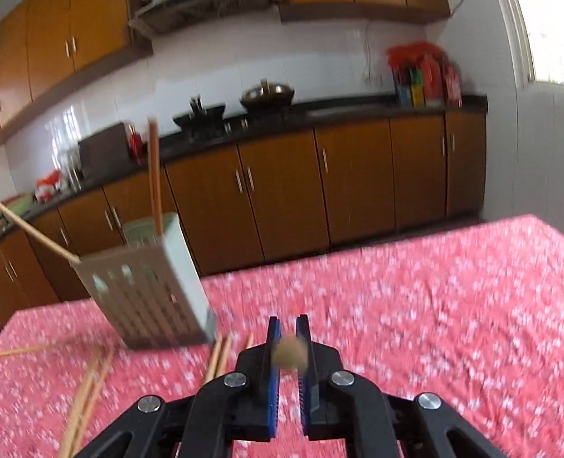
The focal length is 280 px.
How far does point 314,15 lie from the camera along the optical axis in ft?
4.757

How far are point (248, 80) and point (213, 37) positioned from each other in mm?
414

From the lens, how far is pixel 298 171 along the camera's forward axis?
140.5cm

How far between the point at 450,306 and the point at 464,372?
0.100 metres

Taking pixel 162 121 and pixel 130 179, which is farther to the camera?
pixel 162 121

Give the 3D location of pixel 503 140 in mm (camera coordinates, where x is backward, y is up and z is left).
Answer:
(-1263, 592, -1358)

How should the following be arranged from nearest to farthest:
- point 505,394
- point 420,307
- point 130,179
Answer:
point 505,394, point 420,307, point 130,179

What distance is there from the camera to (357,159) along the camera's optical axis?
141.2 centimetres

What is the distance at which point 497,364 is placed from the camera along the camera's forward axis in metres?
0.189

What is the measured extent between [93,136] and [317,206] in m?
1.658

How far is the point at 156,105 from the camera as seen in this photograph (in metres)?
1.667

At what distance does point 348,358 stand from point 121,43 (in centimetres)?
181.0

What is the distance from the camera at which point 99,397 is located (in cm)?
23.5

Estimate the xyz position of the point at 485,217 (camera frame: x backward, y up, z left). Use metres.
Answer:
(-1.621, 0.120, -1.456)

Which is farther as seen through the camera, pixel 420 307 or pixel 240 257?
pixel 240 257

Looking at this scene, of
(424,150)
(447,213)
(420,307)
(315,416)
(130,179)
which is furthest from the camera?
(447,213)

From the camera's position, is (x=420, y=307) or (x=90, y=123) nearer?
(x=420, y=307)

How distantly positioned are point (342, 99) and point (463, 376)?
6.357 ft

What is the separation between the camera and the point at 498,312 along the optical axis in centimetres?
24.8

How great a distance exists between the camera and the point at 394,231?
1650 millimetres

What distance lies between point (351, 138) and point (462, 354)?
4.268 feet

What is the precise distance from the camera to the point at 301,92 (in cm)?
176.6

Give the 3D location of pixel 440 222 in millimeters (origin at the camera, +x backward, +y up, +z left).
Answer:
(-1690, 66, -1079)
